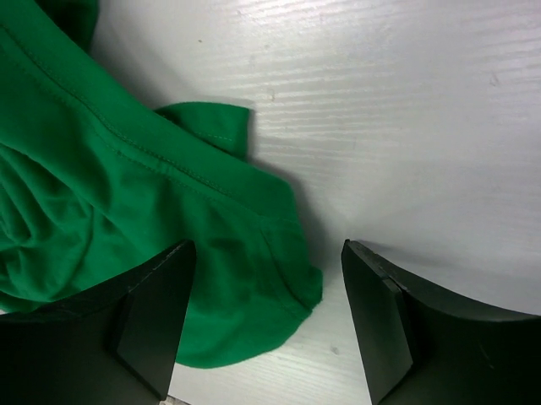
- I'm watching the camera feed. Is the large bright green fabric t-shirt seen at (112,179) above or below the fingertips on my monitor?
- above
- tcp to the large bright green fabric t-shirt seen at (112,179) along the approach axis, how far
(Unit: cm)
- about 2.8 centimetres
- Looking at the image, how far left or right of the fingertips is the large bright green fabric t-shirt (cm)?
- left by 7.4 centimetres
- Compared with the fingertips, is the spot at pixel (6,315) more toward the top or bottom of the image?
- bottom
